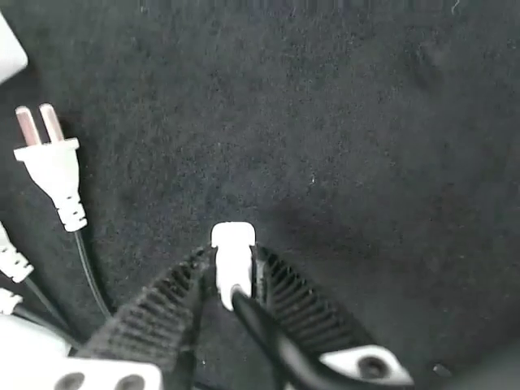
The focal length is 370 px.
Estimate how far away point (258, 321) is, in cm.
9.2
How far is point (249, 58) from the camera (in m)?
0.166
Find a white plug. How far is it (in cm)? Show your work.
Position in the image: (233, 239)
Edge pixels: (216, 266), (251, 266)
Size in pixels = 251 - 216 = 35 px
Actual size ≈ 1.1 cm
Distance = focal length * actual size / size in pixels = 370 * 1.1 / 35 = 11.6 cm
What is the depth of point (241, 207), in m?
0.174
